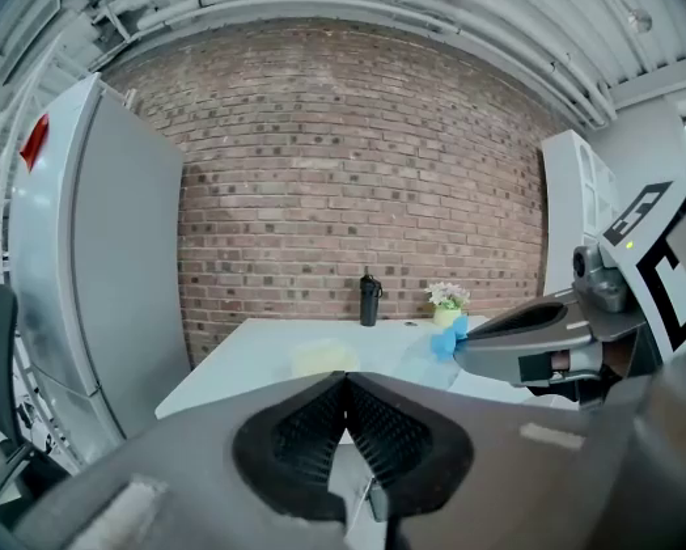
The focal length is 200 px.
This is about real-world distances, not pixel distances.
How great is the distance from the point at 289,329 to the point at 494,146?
1457 mm

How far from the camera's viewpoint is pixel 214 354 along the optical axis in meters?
0.488

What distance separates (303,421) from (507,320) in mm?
173

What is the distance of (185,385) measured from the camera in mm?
337

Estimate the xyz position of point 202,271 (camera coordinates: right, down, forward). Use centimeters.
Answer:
(-63.5, -1.6, 77.8)

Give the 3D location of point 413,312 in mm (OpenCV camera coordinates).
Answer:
(339, 180, 916)

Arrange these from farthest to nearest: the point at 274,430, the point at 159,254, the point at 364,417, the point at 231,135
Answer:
1. the point at 231,135
2. the point at 159,254
3. the point at 364,417
4. the point at 274,430

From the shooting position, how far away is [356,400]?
3.54 inches

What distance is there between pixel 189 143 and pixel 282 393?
3.809 ft

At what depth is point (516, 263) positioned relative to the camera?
96.4 cm

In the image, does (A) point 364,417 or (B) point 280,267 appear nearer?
(A) point 364,417

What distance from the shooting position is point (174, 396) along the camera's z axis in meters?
0.298

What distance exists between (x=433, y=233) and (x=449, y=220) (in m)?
0.114

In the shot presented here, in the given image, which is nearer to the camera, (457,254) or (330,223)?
(330,223)

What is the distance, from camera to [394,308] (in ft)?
2.958

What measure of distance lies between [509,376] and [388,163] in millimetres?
924

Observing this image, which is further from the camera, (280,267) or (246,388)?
(280,267)

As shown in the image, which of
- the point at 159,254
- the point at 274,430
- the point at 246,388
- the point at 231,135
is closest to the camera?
the point at 274,430

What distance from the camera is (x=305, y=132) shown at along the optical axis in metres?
0.758

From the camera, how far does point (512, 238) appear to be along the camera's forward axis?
941 millimetres

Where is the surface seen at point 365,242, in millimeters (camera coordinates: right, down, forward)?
(100, -141, 849)

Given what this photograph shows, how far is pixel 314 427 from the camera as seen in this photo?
0.222ft

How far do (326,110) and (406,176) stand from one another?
0.480 m
